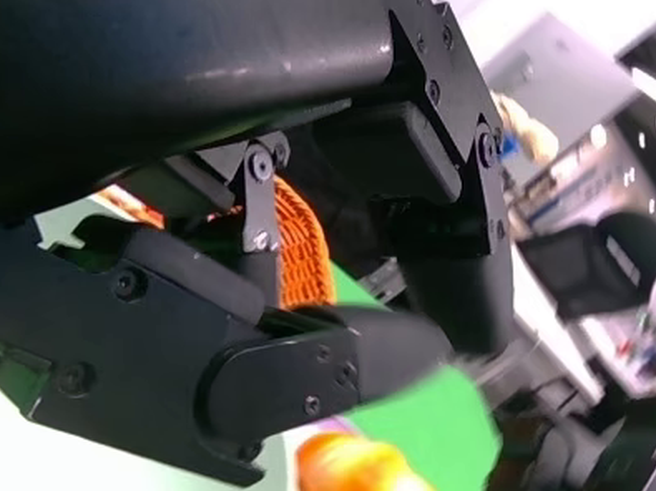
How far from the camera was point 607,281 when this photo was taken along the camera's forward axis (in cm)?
199.2

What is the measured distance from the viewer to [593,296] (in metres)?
2.005

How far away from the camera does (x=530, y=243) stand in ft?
7.285

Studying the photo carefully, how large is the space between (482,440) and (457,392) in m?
0.070

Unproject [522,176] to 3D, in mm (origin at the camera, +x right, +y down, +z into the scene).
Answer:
(407, -145, 1335)

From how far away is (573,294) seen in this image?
6.741 feet

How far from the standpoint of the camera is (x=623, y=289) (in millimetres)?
1943

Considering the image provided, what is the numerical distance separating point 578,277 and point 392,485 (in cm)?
185.6

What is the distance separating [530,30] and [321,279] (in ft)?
4.595

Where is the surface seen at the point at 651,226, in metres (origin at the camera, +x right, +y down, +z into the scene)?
(1.039, -0.062, 1.987)

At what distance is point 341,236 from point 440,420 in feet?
1.581

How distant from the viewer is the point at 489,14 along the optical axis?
77.39 inches

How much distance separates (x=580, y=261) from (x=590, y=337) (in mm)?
536

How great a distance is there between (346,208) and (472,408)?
42.8 cm

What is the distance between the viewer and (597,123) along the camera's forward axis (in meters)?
1.351

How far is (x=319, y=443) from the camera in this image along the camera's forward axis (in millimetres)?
412

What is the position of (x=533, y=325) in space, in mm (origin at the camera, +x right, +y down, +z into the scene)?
(468, 184, 1439)

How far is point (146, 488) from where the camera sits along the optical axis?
29.0 centimetres
